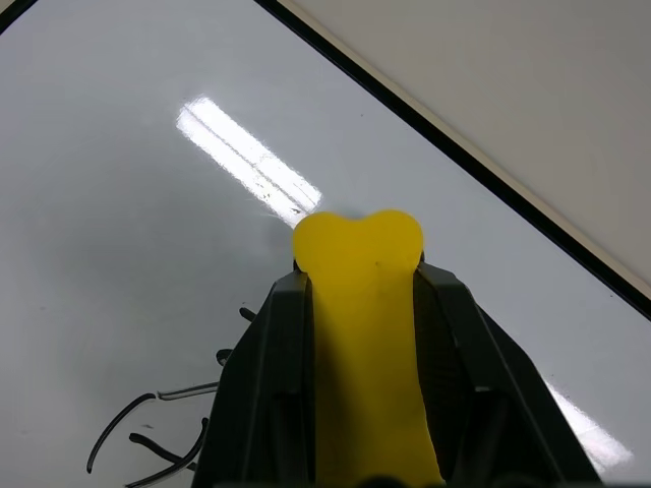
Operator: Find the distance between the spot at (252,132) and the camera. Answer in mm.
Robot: Approx. 114 millimetres.
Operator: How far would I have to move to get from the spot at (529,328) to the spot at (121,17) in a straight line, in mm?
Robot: Approx. 147 millimetres.
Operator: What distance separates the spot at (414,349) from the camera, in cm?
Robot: Approx. 8.6 centimetres.
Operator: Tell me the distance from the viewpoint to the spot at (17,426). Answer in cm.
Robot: Approx. 10.5 centimetres.
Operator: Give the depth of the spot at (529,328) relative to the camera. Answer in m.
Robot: Approx. 0.106 metres.
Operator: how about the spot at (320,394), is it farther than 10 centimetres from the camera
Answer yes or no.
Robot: No.
